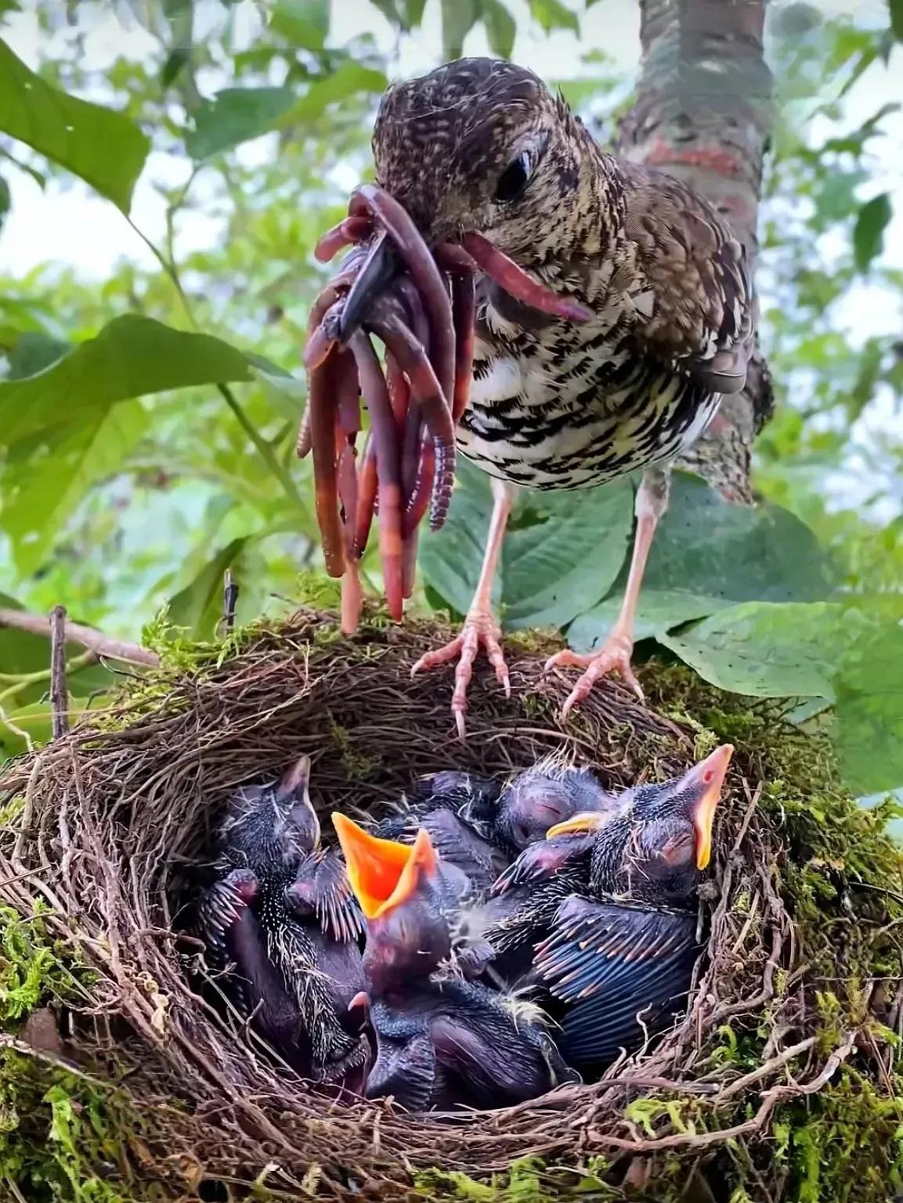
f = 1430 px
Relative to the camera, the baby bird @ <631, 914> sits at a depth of 15.2 in.
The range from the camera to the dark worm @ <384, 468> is 12.8 in.
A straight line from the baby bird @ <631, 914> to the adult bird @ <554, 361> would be 6.1 in long.
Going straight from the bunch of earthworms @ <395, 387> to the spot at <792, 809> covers 6.4 in.
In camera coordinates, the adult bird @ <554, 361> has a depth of 15.9 in.
